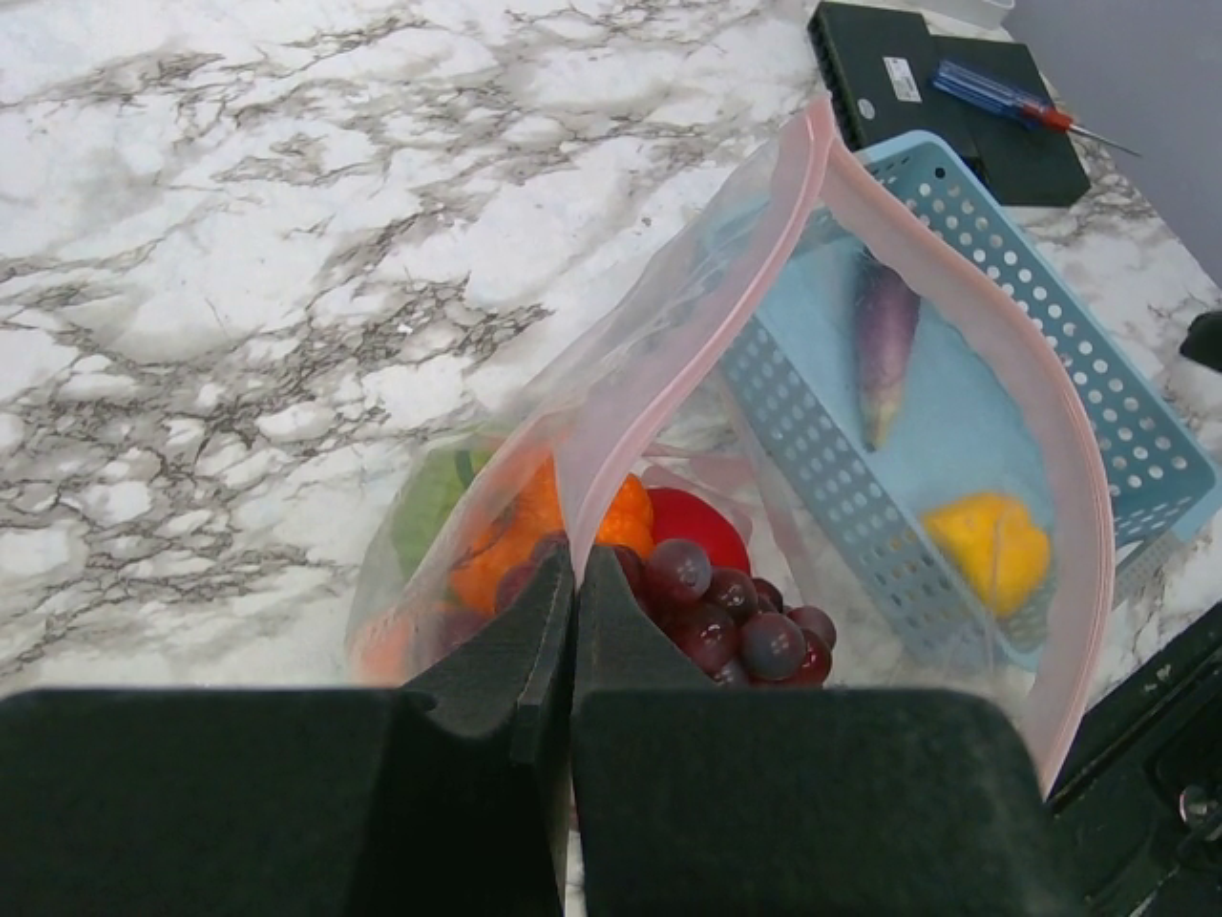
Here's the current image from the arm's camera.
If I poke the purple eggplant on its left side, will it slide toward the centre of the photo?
No.
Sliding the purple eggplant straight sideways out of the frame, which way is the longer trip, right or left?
Left.
